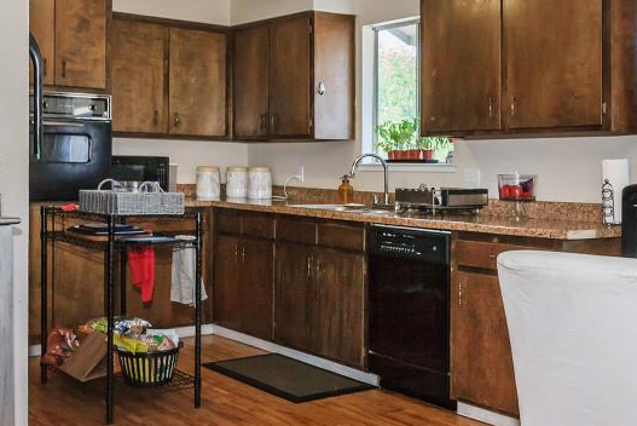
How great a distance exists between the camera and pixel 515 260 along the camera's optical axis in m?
1.86

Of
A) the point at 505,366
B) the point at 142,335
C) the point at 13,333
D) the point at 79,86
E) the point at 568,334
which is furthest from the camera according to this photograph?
the point at 79,86

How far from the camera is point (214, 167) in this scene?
6461mm

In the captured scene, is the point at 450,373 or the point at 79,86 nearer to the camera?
the point at 450,373

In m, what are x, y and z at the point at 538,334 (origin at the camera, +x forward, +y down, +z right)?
(1.86, 0.27, 0.48)

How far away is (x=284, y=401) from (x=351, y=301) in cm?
65

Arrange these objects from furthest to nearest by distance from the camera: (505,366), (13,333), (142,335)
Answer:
(142,335)
(505,366)
(13,333)

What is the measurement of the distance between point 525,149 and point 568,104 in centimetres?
67

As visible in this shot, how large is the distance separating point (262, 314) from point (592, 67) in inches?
105

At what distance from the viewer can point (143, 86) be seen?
20.2 ft

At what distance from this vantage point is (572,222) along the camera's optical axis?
4336mm

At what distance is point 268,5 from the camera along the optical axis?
6.24 metres

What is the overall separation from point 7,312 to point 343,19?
3933mm

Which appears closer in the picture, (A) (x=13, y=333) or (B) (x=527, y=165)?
(A) (x=13, y=333)

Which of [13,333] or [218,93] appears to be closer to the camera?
[13,333]

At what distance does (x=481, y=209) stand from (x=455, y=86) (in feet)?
2.31

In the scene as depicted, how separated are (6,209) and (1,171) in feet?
0.39

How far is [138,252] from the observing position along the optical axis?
14.8 ft

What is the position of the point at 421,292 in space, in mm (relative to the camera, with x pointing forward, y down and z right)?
(4275, 389, 511)

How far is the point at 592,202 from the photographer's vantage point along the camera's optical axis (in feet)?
14.0

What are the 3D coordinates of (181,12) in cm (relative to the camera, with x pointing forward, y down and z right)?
(643, -145, -96)

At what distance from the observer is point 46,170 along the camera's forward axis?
18.3 ft

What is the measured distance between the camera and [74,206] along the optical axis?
512 centimetres
